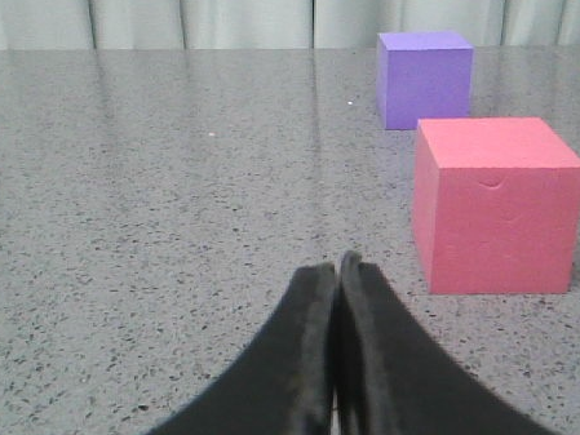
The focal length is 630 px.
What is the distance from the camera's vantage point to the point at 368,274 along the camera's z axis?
11.3 cm

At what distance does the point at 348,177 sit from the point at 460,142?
0.403 ft

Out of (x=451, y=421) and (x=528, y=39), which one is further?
(x=528, y=39)

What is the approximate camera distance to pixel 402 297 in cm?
28.1

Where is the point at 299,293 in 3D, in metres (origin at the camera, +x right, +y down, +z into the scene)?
(0.002, 0.013, 0.108)

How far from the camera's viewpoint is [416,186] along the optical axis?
30.3cm

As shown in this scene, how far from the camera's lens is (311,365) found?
0.083 m

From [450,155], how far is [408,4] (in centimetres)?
47.8

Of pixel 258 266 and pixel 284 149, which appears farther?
pixel 284 149

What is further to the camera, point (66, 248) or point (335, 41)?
point (335, 41)

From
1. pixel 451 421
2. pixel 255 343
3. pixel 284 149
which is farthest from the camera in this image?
pixel 284 149

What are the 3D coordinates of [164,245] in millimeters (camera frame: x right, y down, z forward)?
(-61, 14, 319)

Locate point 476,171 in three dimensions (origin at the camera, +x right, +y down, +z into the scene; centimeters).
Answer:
(7.3, -1.8, 24.4)

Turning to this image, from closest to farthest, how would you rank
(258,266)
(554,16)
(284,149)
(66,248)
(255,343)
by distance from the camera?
(255,343) → (258,266) → (66,248) → (284,149) → (554,16)

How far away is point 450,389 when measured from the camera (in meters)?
0.076

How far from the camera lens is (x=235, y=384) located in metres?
0.079

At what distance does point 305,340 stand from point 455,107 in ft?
1.266

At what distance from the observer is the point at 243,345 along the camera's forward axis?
0.257 m

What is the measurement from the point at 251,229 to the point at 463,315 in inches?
4.74

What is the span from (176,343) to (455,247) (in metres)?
0.117

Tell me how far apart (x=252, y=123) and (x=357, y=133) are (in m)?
0.083

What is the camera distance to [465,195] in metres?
0.249

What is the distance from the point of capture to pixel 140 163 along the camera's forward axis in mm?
414
